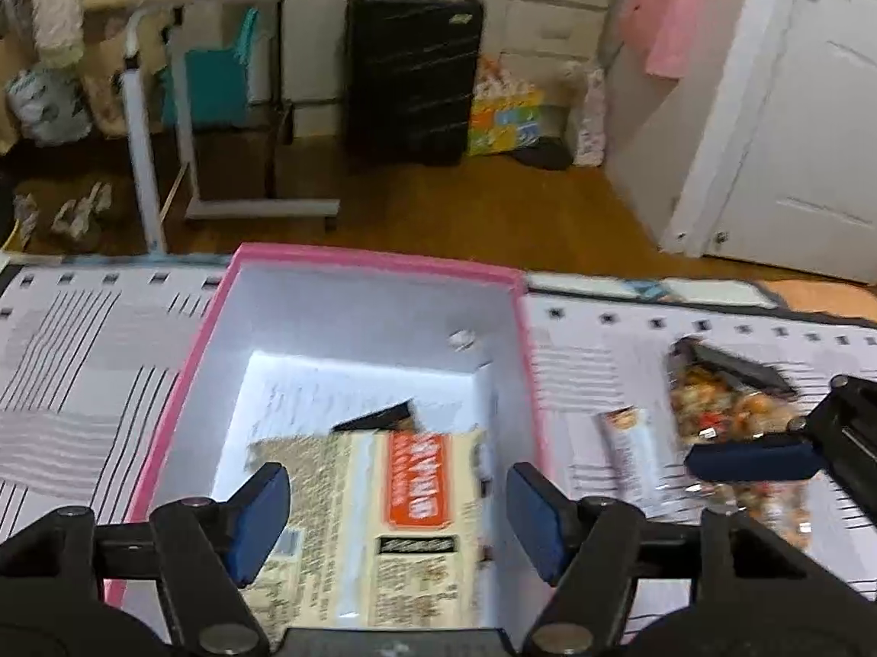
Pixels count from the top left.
Q1. Which way, right or left in the camera view, would the orange label at (416, 501) need to slide to close the horizontal gap with the small snack at (628, 429)?
A1. right

Q2. Would the orange label at (416, 501) have to move leftward in the image to sit directly above or below the small snack at (628, 429)?
A2. no

